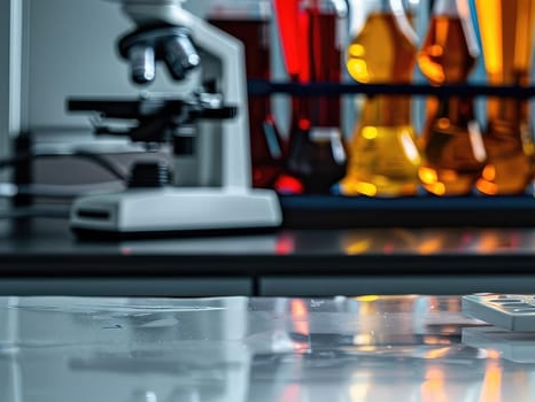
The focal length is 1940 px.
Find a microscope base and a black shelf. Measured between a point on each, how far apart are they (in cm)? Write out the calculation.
Microscope base: pixel (175, 210), depth ≈ 193.9 cm
Black shelf: pixel (401, 89), depth ≈ 210.4 cm
Offset across the image ≈ 25.5 cm
Depth offset = 210.4 − 193.9 = 16.5 cm
Distance = √(offset across the image² + depth offset²) = √(25.5² + 16.5²) = 30.4 cm
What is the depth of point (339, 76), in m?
2.160
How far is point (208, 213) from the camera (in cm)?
196.7
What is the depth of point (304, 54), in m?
2.155
